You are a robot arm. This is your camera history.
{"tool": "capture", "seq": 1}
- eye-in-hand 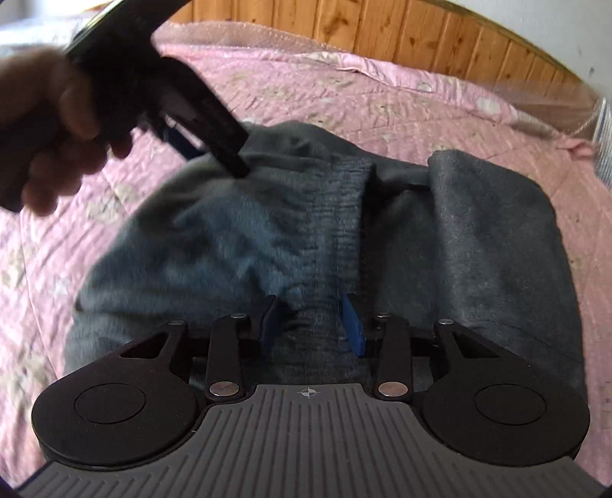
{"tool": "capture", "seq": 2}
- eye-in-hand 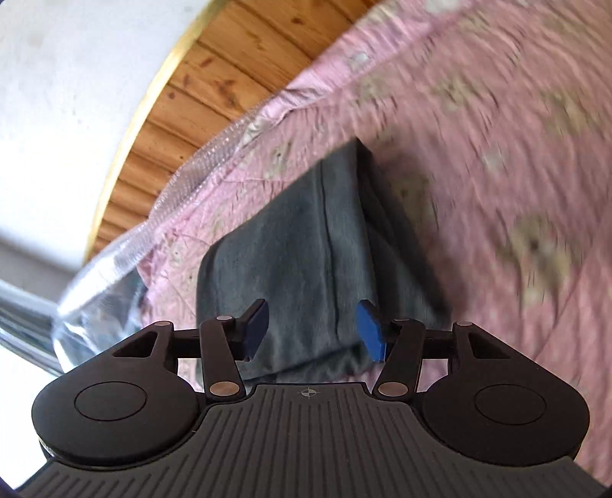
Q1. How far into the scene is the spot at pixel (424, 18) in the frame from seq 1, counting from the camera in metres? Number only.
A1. 0.433

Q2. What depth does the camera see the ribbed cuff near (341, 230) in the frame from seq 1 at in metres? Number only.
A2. 0.154

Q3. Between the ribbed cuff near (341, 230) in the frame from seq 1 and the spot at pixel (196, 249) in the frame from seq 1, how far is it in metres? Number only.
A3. 0.080

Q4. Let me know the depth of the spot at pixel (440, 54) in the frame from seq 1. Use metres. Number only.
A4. 0.495

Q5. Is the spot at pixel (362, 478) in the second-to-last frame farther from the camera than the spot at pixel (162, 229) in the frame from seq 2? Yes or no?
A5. No.

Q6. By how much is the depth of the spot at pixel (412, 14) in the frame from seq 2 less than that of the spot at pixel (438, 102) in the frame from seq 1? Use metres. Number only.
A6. 0.217

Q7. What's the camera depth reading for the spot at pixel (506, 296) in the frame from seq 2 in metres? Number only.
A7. 0.155

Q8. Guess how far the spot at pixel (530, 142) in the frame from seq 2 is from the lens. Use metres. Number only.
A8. 0.167

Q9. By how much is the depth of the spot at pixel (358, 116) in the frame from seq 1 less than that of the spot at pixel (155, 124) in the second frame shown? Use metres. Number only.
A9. 0.079

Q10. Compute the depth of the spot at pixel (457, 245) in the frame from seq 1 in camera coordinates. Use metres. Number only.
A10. 0.179

